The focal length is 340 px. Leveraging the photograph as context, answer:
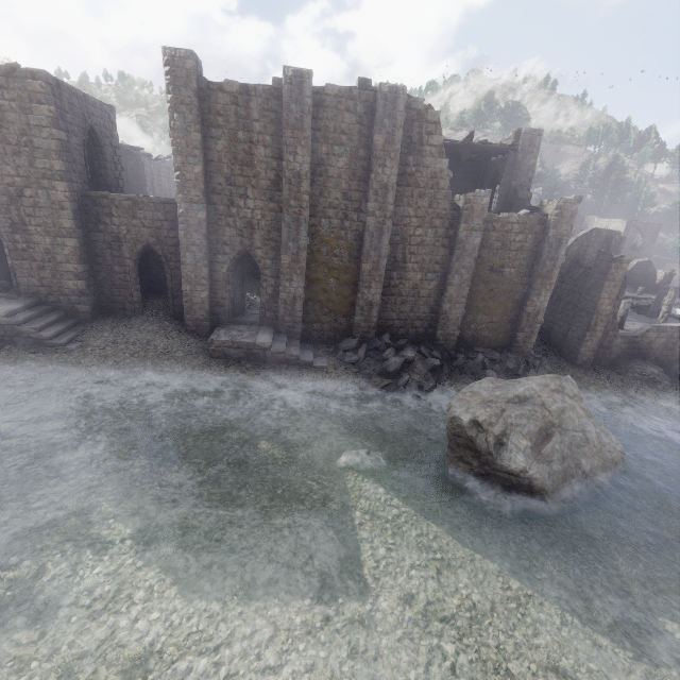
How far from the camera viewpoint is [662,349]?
2330 cm

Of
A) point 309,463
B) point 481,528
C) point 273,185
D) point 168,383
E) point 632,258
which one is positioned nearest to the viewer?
point 481,528

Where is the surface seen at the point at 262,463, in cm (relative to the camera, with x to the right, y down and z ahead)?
(-275, 442, 1213)

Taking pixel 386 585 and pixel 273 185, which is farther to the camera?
pixel 273 185

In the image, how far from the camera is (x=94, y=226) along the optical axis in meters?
17.3

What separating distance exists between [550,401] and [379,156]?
1327 cm

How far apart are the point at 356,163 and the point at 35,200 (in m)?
15.0

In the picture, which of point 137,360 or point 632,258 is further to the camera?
point 632,258

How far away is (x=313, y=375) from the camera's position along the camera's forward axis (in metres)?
17.4

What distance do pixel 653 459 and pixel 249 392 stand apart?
1906 cm

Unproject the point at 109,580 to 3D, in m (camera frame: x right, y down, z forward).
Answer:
(-5.45, 5.70, 8.05)

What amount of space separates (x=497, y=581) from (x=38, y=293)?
2280 cm

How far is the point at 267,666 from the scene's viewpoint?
6965 millimetres

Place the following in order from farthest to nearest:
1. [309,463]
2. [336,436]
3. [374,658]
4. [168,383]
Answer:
[168,383] → [336,436] → [309,463] → [374,658]

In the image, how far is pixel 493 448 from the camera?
1160cm

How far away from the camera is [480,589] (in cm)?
907

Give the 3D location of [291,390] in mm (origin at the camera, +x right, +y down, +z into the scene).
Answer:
(-2299, 2401, 16172)

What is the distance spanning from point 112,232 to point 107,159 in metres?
4.90

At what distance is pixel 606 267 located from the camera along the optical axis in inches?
796

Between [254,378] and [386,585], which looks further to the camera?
[254,378]

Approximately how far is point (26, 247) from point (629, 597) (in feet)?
87.5

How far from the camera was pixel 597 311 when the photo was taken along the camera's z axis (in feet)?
69.2

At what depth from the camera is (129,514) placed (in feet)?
31.7
